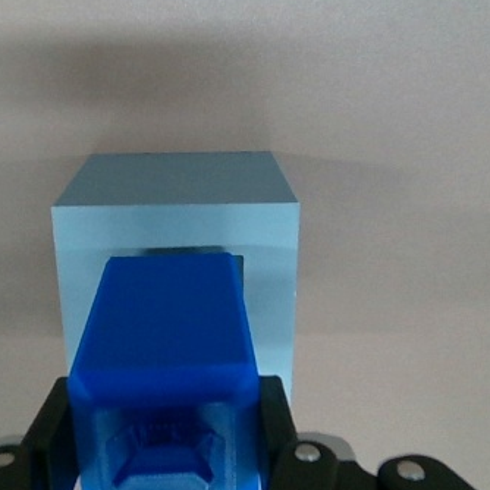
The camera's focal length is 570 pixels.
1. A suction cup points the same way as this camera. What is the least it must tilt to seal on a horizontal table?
23°
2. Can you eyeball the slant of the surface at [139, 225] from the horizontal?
1°
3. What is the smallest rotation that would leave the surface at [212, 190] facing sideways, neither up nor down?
2°
